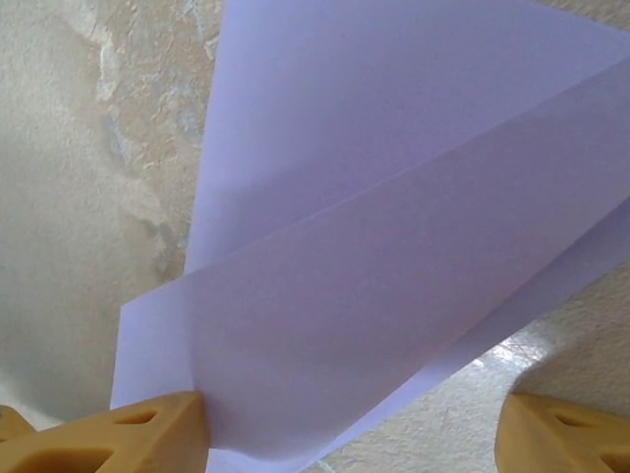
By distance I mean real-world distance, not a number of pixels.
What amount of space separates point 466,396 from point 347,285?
0.030 m

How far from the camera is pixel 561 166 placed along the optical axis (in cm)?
6.7

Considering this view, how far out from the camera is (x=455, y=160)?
74 millimetres

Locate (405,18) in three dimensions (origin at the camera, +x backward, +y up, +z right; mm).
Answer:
(-74, 31, 13)

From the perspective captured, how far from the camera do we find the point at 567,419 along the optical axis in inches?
3.08

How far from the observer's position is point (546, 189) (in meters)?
0.069

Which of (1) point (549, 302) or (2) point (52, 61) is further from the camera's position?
(2) point (52, 61)

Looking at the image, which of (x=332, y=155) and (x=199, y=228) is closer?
(x=332, y=155)

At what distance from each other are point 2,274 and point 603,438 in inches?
6.75

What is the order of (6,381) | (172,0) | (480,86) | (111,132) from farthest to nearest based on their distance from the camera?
1. (6,381)
2. (111,132)
3. (172,0)
4. (480,86)

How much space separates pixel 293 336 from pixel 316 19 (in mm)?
53

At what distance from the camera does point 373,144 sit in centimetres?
8.1

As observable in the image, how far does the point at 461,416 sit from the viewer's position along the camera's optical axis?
95mm

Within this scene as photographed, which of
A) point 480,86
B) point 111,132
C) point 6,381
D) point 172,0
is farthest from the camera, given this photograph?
point 6,381

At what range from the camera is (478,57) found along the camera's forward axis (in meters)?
0.070

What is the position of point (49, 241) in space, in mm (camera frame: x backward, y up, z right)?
(-151, -1, -73)

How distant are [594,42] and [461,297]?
4.0cm

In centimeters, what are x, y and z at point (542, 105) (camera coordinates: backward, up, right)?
(-6.6, 1.7, 2.9)

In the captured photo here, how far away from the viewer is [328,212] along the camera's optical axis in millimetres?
86

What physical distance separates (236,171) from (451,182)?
0.041 metres

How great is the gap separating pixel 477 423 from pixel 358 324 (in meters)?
0.029

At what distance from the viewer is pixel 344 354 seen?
0.305 feet

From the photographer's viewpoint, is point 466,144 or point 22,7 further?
point 22,7
